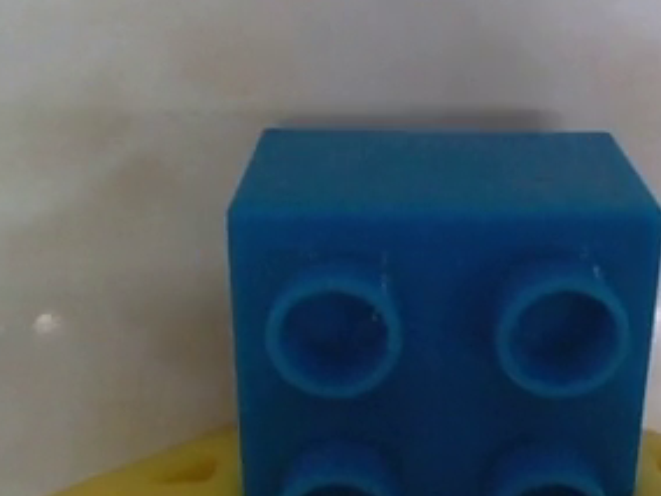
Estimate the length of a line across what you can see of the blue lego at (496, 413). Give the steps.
Actual size ≈ 3.1 cm
Edge pixels: (240, 413), (641, 413)
Size in the image = 641 - 240 = 401 px
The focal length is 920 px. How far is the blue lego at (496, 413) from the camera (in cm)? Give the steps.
Distance = focal length * actual size / size in the image = 920 * 3.1 / 401 = 7.1 cm
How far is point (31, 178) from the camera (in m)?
0.08
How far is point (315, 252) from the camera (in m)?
0.07
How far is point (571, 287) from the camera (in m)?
0.07
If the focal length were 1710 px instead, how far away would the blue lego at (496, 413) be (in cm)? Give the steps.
Distance = focal length * actual size / size in the image = 1710 * 3.1 / 401 = 13.2 cm
